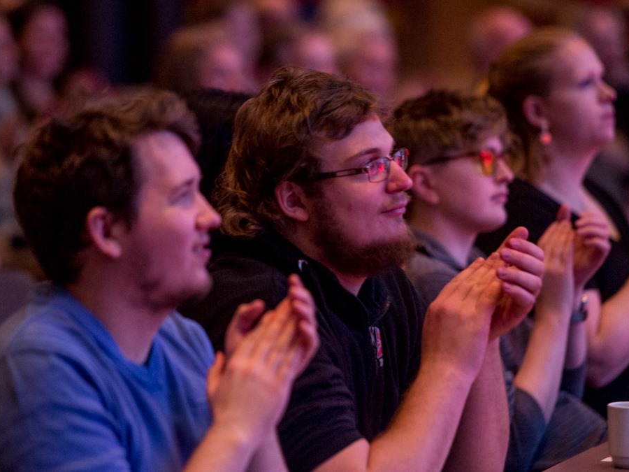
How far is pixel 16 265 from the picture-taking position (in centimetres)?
915

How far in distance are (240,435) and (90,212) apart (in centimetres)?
37

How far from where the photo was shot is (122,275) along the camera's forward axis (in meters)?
3.12

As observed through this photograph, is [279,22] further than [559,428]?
Yes

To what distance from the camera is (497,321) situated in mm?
4125

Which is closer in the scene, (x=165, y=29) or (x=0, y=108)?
(x=0, y=108)

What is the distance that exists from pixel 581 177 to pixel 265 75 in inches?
170

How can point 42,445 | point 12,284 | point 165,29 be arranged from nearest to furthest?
point 42,445 < point 12,284 < point 165,29

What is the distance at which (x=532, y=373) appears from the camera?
16.3 feet

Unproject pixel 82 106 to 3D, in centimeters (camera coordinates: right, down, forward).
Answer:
(-33, -19, 324)

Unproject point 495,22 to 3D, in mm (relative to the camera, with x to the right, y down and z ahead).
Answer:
(1045, -1232, 12912)

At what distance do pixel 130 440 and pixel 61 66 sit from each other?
32.7 feet

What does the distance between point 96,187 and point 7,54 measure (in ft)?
24.0

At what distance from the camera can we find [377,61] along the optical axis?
12.1 m

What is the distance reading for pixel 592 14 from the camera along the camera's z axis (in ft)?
42.1

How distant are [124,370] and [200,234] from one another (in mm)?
231

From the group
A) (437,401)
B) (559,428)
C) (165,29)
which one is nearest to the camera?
(437,401)

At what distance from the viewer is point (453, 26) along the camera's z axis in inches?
742

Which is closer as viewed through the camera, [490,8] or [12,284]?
[12,284]

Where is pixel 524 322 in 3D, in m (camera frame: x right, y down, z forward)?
(0.52, 0.21, 5.51)

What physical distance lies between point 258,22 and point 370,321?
8890mm

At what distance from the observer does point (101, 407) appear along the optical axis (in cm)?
296

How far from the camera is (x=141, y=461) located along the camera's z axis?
3.09 meters
